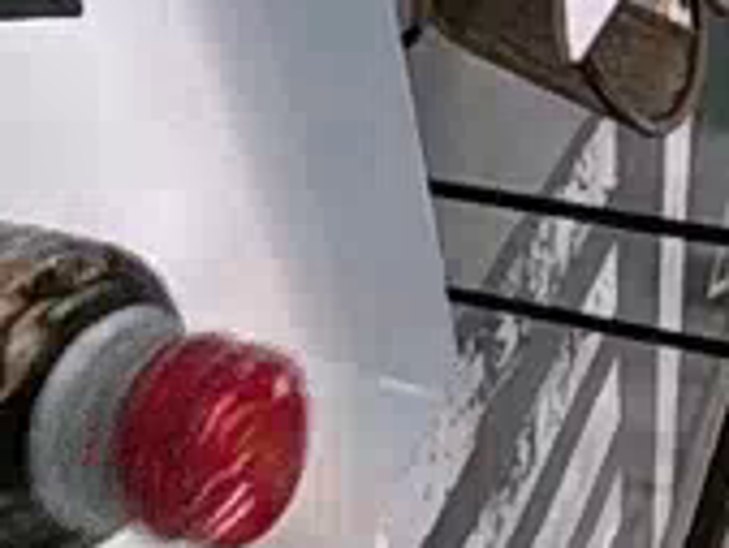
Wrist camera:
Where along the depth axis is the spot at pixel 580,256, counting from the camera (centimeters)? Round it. about 392 cm
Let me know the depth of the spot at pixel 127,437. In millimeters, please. about 162 mm
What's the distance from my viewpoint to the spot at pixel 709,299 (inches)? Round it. about 297 in
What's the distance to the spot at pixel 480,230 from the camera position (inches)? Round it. about 118 in
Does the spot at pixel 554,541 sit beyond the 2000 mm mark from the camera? yes
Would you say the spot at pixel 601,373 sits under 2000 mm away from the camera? no
